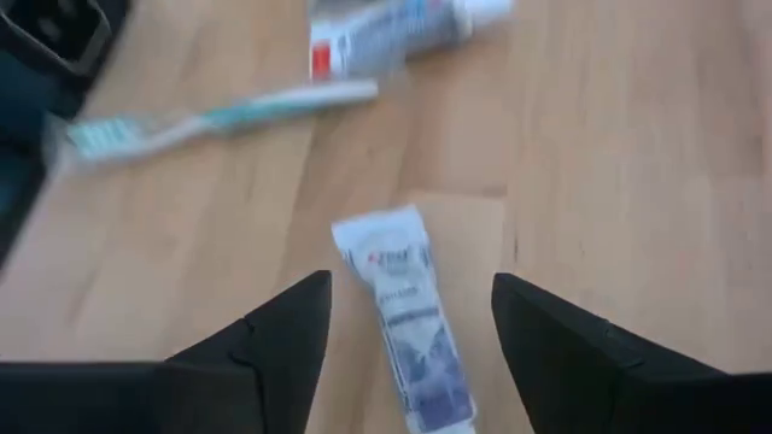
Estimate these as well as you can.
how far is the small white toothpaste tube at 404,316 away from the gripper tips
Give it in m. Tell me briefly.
The small white toothpaste tube at 404,316 sits 0.028m from the gripper's fingertips.
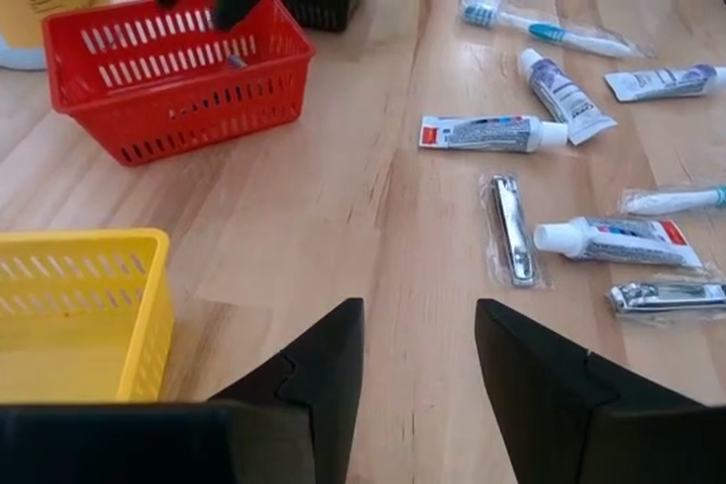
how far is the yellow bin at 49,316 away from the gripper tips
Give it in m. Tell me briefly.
The yellow bin at 49,316 sits 0.210m from the gripper's fingertips.
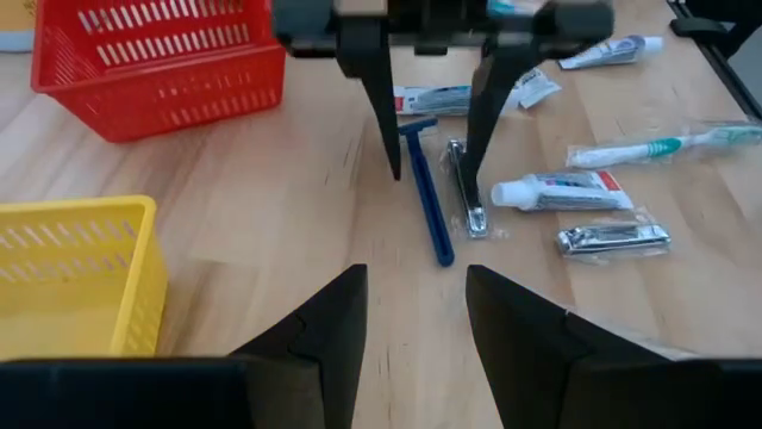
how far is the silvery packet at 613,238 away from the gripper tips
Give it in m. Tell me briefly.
The silvery packet at 613,238 sits 0.188m from the gripper's fingertips.
